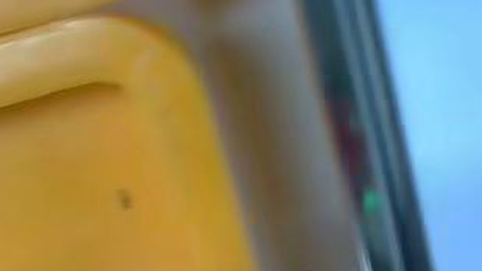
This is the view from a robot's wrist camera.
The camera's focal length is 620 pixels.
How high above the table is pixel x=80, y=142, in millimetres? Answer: 0 mm
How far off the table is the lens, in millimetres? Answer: 207 mm
